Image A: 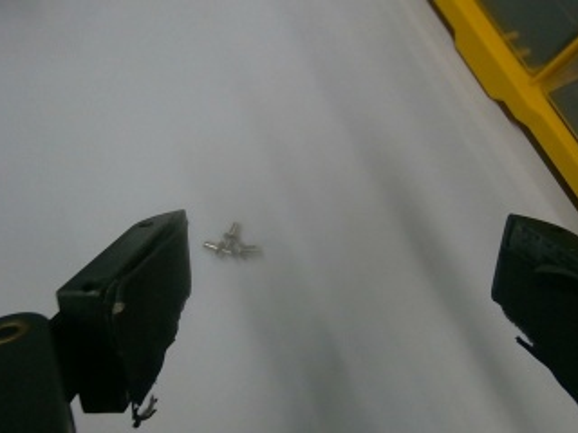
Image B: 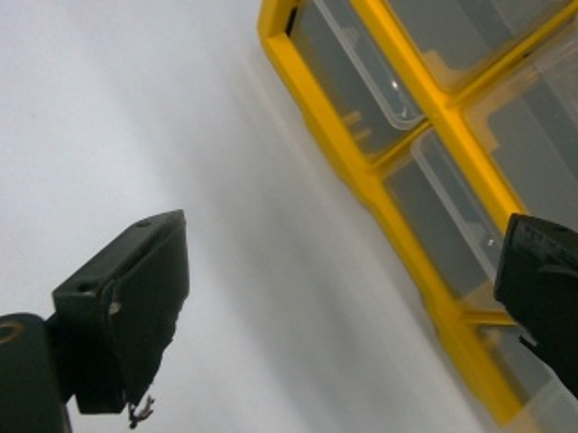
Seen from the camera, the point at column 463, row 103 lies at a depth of 18.0 centimeters.
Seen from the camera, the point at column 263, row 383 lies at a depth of 25.8 centimeters.
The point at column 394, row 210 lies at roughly 27.5 centimeters from the camera.
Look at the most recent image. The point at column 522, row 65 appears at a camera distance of 14.8 centimeters.
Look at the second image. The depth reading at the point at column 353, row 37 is 20.9 centimeters.
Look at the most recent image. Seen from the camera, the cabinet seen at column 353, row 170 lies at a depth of 27.8 centimeters.
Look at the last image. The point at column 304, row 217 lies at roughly 28.6 centimeters from the camera.
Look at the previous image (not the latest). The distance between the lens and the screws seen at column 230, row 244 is 22.9 centimeters.
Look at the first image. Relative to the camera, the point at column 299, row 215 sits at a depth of 23.9 centimeters.
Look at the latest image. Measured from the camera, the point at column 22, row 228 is 24.9 centimeters away.
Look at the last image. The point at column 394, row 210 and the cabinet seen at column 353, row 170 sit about 4.1 centimeters from each other.
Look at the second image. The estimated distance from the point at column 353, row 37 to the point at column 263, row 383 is 21.8 centimeters.
